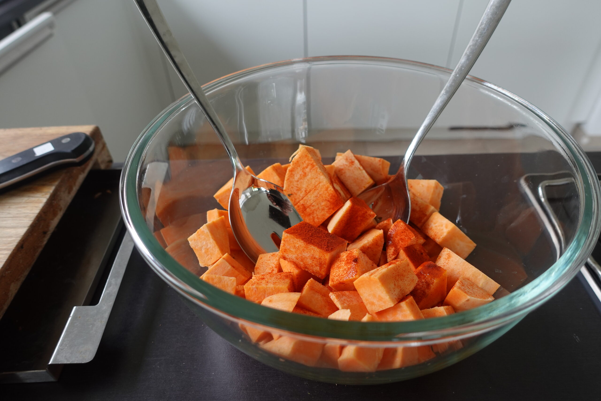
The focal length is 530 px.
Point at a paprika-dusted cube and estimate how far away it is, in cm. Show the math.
Pixel: (310, 248)
Edge pixels: (282, 239), (336, 255)
Apparent size = √((336 - 282)² + (255 - 239)²) = 56 px
True size ≈ 2.9 cm
Depth = focal length × true size / apparent size = 530 × 2.9 / 56 = 27.4 cm
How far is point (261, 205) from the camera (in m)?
0.319
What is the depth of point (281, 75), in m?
0.345
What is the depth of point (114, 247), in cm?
32.8
